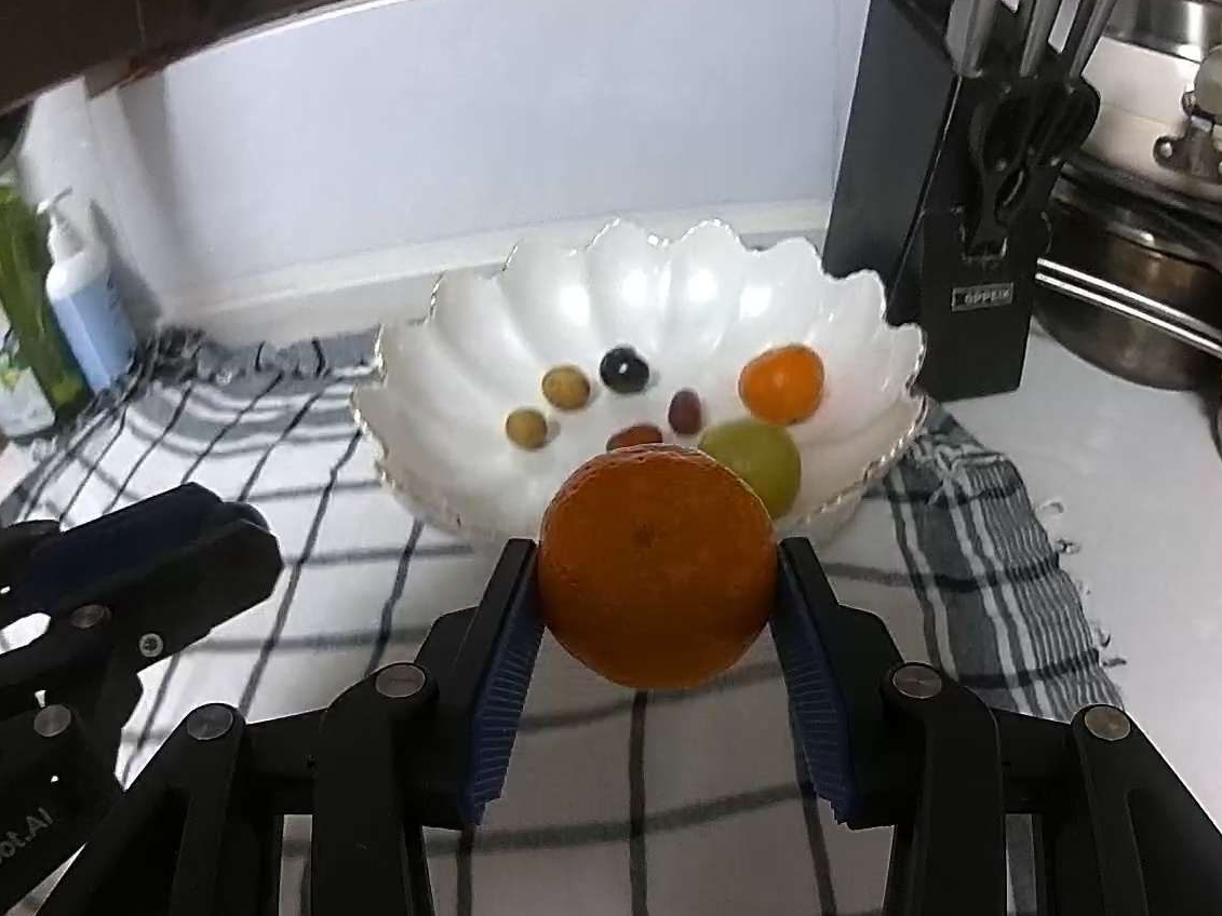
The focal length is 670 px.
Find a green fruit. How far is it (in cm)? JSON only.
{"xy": [757, 453], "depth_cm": 27.9}
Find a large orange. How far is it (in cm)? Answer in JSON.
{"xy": [656, 546], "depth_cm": 10.5}
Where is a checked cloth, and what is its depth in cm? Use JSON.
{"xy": [656, 877], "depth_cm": 17.7}
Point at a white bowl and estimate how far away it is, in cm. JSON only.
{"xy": [703, 301], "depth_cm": 43.1}
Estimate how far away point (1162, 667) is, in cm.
21.2
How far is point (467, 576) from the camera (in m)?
0.29
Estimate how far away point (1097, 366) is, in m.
0.40
